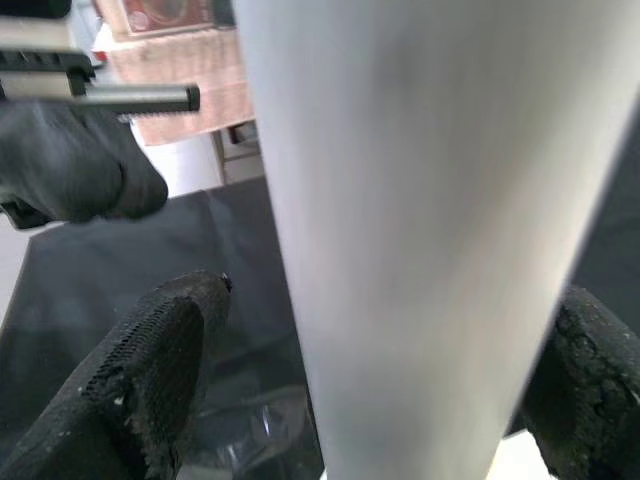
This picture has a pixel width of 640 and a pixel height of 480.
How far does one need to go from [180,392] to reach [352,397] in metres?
0.03

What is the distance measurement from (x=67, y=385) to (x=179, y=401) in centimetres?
1.8

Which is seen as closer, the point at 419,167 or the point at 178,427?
the point at 419,167

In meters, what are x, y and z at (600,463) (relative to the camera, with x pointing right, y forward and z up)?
(0.043, 0.063, -0.035)

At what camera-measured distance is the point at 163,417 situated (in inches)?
2.60

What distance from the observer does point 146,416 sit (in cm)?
6.2

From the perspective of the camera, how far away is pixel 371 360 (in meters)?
0.06

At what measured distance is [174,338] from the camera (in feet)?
0.23

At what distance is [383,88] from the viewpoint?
4.6 cm

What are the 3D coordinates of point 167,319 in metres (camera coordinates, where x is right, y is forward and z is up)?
(-0.026, 0.069, -0.014)

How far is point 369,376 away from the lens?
2.54 inches

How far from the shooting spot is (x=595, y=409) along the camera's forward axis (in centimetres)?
6.2

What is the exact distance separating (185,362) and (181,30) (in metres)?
0.74

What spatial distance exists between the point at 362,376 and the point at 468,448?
0.03 m

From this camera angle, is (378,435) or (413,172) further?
(378,435)

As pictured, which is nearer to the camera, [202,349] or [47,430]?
[47,430]

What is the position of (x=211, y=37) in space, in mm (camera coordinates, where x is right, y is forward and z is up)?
(-186, 691, 341)

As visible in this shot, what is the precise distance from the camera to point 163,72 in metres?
0.68

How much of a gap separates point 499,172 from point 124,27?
0.75 metres

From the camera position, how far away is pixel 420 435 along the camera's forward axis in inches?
2.73
